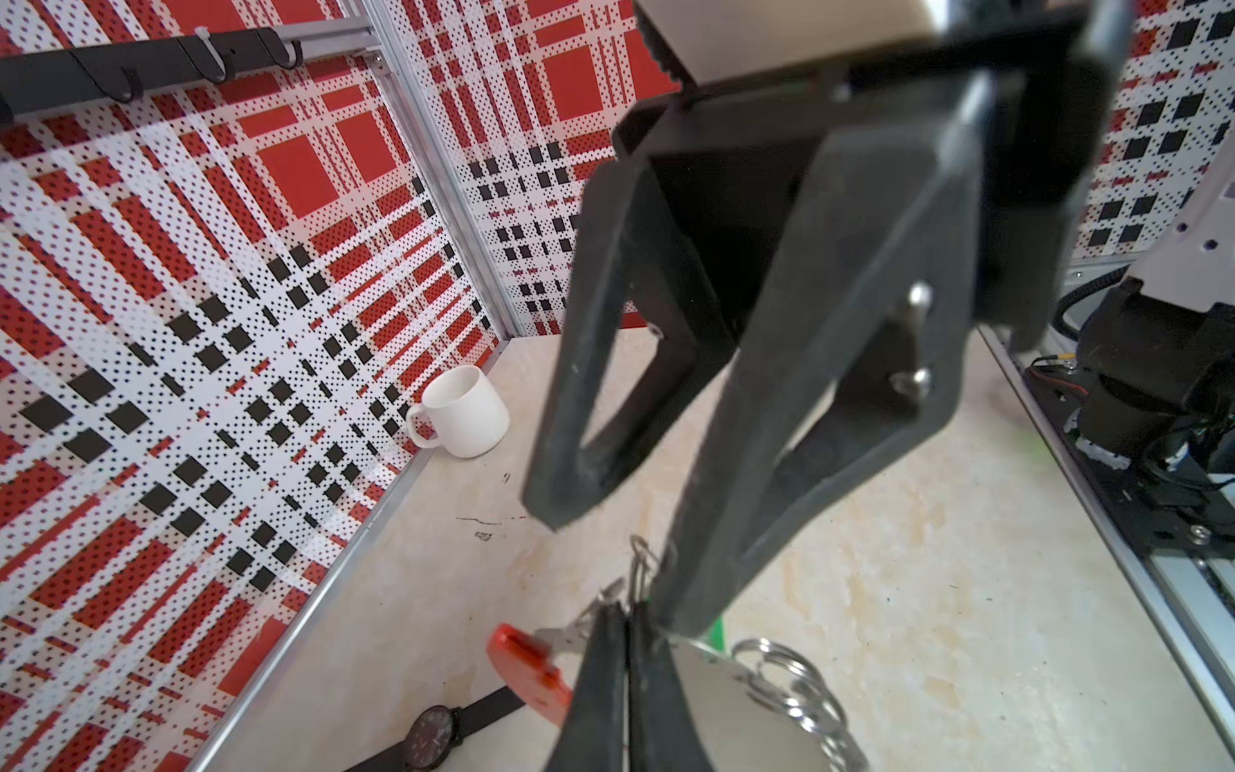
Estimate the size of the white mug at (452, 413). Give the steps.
Real span ≈ 11.2 cm
Opposite edges: (433, 381), (478, 455)
Apparent span = √((478 - 433)² + (455 - 381)²) = 87 px
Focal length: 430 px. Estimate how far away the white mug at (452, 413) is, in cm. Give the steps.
Distance = focal length × real span / apparent span = 430 × 11.2 / 87 = 55.4 cm
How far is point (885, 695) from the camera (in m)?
0.302
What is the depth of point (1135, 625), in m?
0.297
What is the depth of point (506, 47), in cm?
58.0
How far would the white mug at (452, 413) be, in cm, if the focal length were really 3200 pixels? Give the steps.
Distance = focal length × real span / apparent span = 3200 × 11.2 / 87 = 412.0 cm
